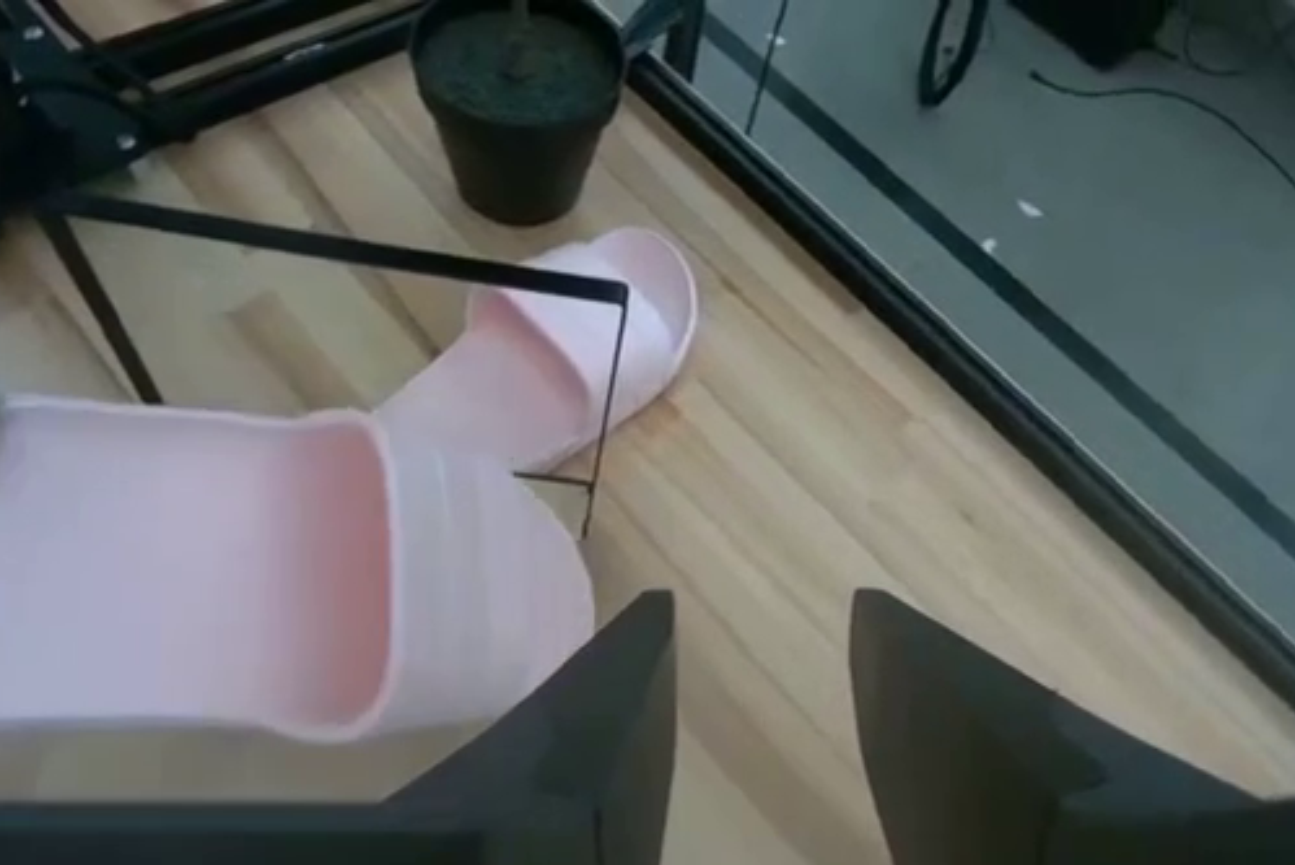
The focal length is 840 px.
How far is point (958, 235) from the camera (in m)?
1.84
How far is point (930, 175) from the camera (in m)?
1.91
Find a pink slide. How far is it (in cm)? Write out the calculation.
Location: (304, 580)
Endpoints: (227, 723), (235, 417)
Size in pixels = √((235 − 227)² + (723 − 417)²) = 306 px
Real size ≈ 8.3 cm
Distance from the camera = focal length × real size ÷ size in pixels = 840 × 8.3 ÷ 306 = 22.8 cm
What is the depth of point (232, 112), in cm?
53.9
